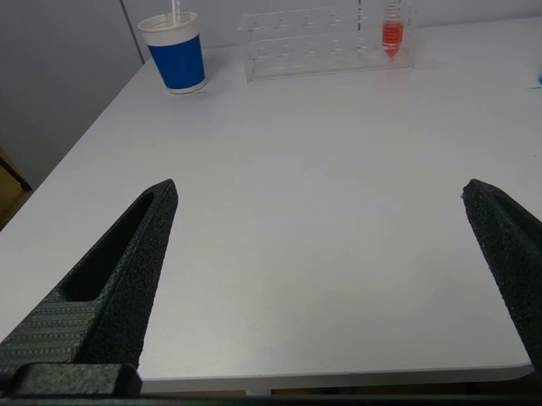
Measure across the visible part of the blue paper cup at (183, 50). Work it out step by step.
Physical size ≈ 6.5 cm
Edge pixels: (154, 60), (200, 45)
Size in pixels = sqrt((200 - 154)^2 + (60 - 45)^2) = 48 px
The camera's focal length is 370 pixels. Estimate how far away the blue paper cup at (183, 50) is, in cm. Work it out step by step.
Distance = focal length * physical size / size in pixels = 370 * 6.5 / 48 = 50.1 cm
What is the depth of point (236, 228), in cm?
30.3
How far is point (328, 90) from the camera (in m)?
0.486
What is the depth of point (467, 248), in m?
0.263
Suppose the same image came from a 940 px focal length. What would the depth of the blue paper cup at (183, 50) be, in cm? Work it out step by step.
Distance = focal length * physical size / size in pixels = 940 * 6.5 / 48 = 127.3 cm
